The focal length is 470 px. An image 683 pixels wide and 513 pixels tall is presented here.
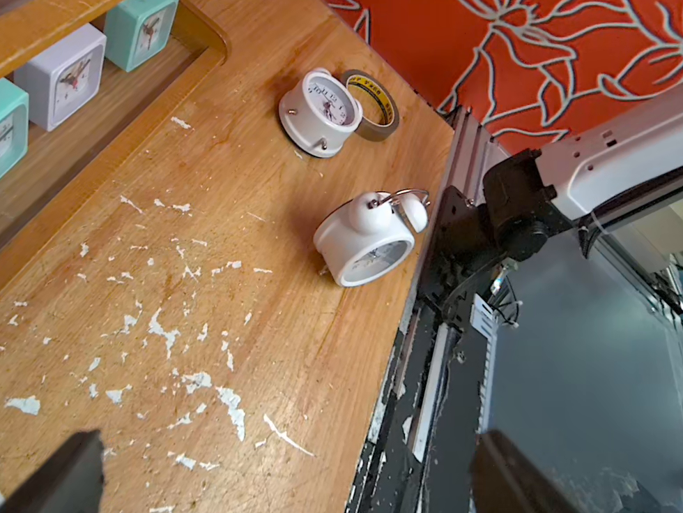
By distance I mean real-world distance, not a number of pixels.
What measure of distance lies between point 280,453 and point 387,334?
0.163 m

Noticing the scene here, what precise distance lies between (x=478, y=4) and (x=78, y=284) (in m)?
0.675

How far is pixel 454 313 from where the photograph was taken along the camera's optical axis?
56.0 centimetres

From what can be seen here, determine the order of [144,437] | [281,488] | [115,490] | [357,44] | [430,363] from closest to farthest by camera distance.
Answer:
1. [115,490]
2. [144,437]
3. [281,488]
4. [430,363]
5. [357,44]

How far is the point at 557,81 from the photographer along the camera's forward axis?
754 millimetres

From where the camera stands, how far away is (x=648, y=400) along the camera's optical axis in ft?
2.489

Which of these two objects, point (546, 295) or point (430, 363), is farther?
point (546, 295)

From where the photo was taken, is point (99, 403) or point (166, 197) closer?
point (99, 403)

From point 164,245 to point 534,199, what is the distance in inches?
14.52

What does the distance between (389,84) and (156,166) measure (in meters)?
0.420

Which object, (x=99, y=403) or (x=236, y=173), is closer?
(x=99, y=403)

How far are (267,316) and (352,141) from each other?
0.865ft

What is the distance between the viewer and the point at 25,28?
18.9 cm

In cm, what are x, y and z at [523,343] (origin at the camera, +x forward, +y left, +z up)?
(62.9, -21.7, -9.3)

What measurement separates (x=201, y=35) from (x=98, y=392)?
33.2cm

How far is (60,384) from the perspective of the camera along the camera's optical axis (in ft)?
0.949

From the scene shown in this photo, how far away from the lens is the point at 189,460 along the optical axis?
12.79 inches

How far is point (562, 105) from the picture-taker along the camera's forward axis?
2.546ft

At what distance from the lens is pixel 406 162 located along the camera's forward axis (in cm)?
63.5

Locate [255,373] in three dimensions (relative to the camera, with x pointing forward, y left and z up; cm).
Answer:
(38.1, 7.0, -8.4)

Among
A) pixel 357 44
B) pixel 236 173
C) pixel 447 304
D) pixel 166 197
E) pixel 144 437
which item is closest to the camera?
pixel 144 437

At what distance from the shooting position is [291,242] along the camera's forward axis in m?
0.457

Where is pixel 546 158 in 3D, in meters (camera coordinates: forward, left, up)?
(0.510, -0.209, 0.099)
